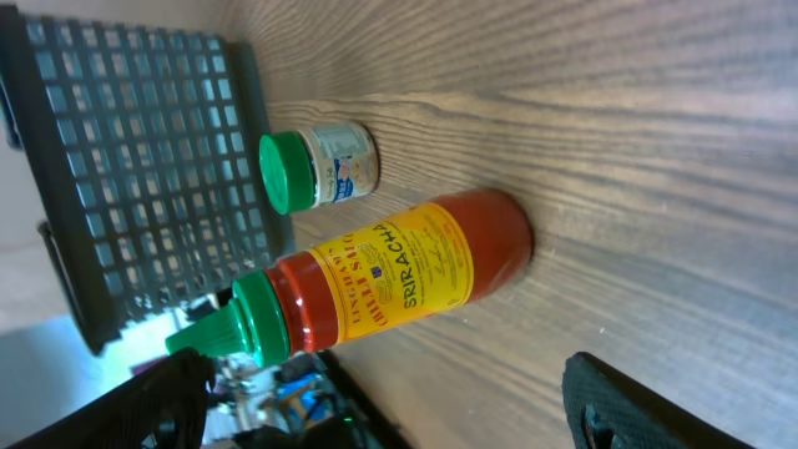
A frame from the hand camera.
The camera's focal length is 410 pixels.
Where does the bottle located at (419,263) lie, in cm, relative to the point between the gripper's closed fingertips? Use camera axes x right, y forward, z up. [1.2, 9.6, 1.6]
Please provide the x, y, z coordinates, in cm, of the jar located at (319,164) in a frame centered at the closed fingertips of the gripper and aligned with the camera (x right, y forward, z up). [-5.9, 22.1, 8.1]
